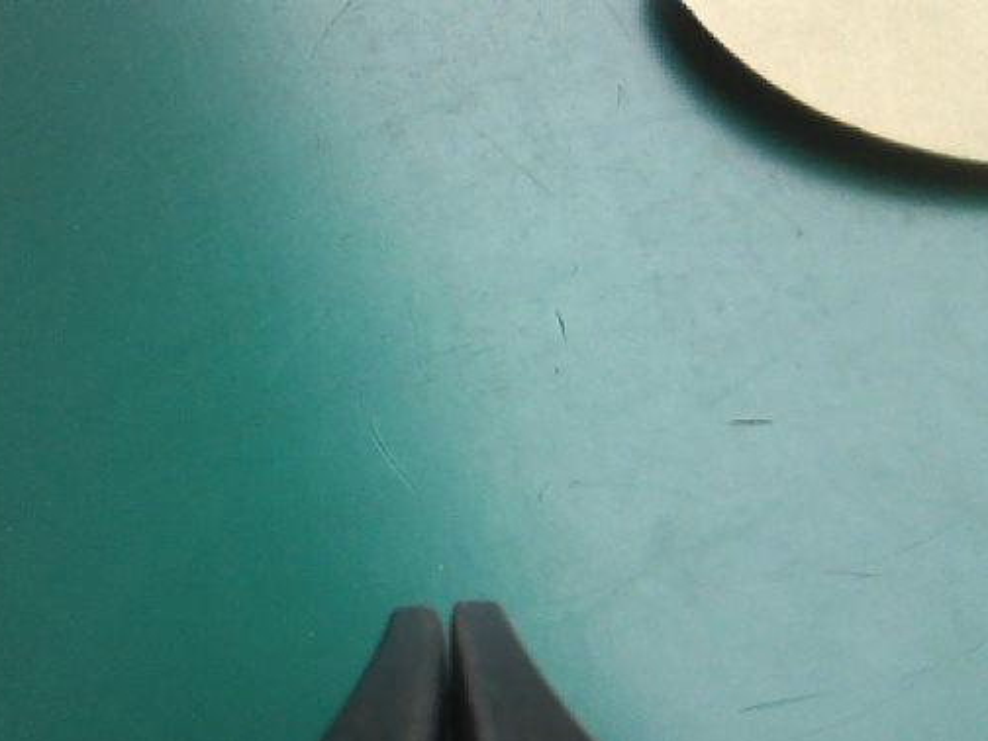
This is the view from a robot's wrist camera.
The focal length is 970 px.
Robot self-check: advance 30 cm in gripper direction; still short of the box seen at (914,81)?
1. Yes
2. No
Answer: 2
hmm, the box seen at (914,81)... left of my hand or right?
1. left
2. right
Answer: 2
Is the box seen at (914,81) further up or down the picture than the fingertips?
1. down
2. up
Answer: 2
